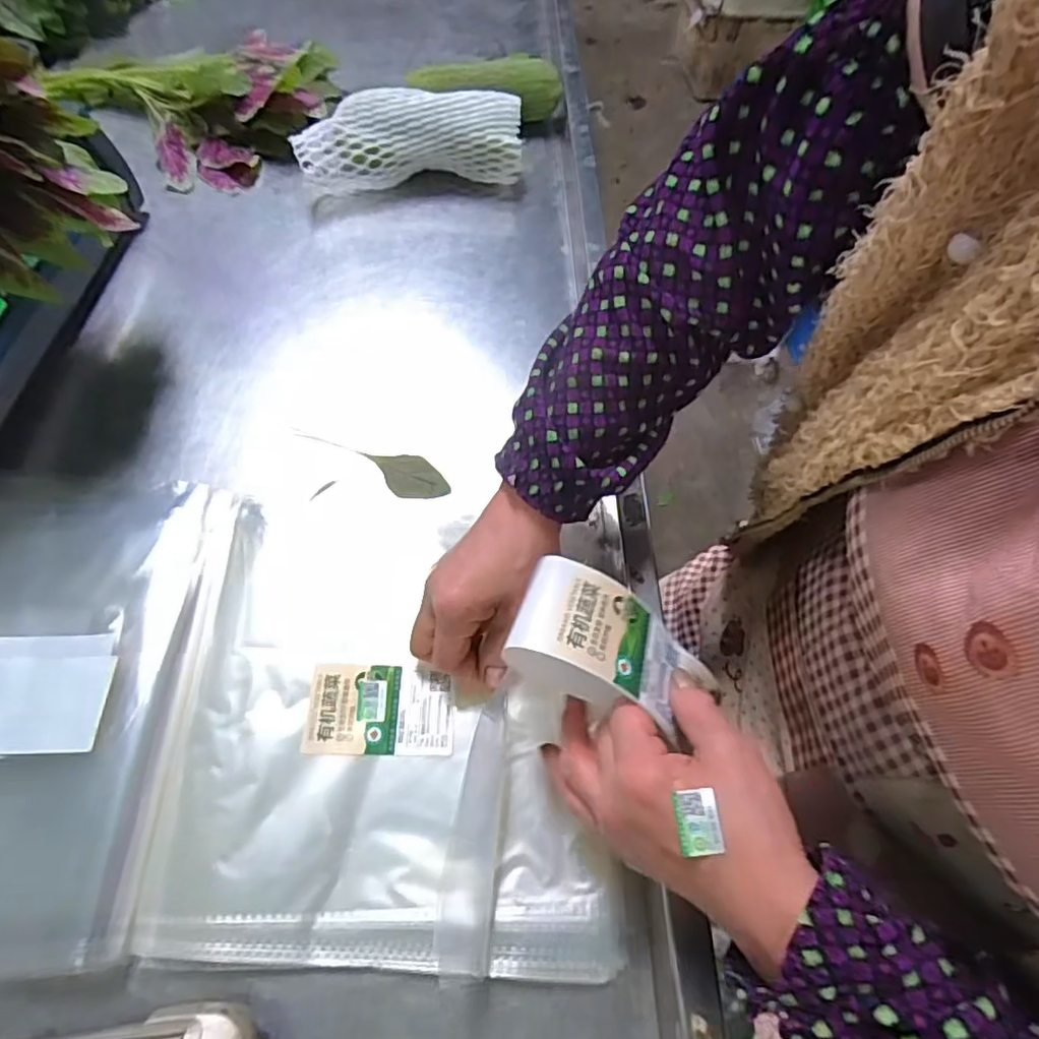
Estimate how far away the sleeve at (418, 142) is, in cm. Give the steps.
Endpoints: (291, 146), (520, 131)
Real size ≈ 23.1 cm
Size in pixels = √((520 - 291)² + (146 - 131)²) = 229 px
Focal length ≈ 620 px
Depth = focal length × real size / size in pixels = 620 × 23.1 / 229 = 62.5 cm
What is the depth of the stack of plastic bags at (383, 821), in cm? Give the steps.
Endpoints: (383, 492), (383, 971)
Real size ≈ 29.9 cm
Size in pixels = 971 - 492 = 479 px
Depth = focal length × real size / size in pixels = 620 × 29.9 / 479 = 38.7 cm
